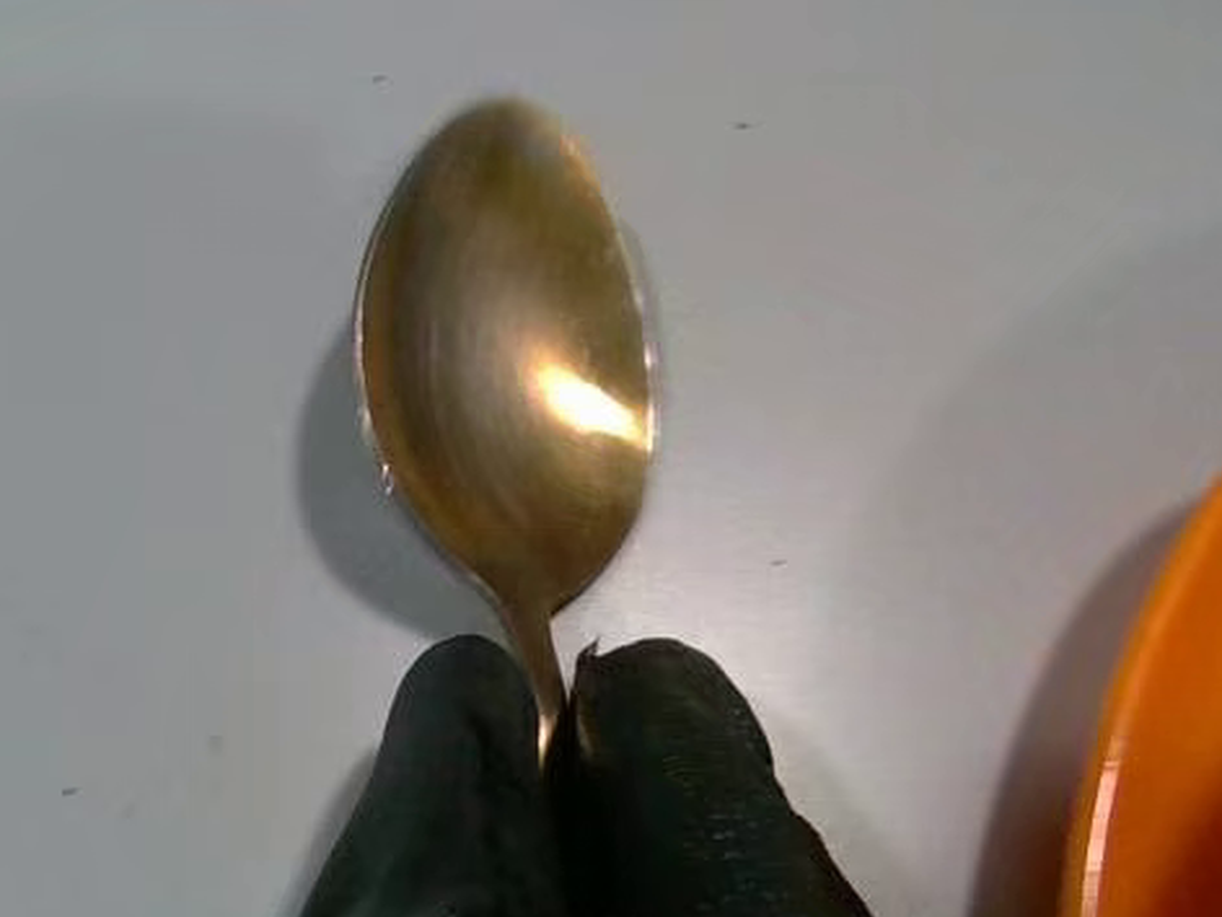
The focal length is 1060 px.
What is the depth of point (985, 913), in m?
0.095
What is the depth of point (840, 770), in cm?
10.8
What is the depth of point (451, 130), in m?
0.108
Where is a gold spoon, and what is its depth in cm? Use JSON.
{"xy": [508, 338], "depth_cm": 10.8}
